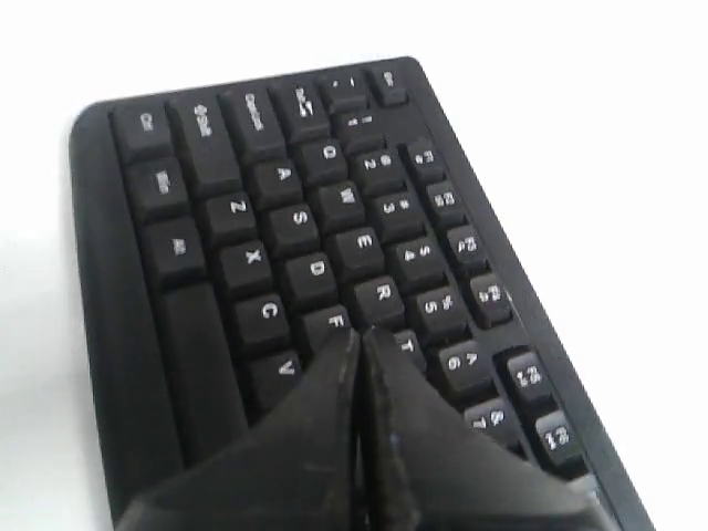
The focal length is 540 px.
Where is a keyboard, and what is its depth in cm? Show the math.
Location: (257, 216)
Edge pixels: (89, 351), (533, 292)
Size in the image = sqrt((533 - 89)^2 + (351 - 292)^2) = 448 px
True size: about 14.6 cm
Distance = focal length * true size / size in the image = 540 * 14.6 / 448 = 17.6 cm
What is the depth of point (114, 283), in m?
0.17
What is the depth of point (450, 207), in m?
0.20
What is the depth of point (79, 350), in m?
0.17
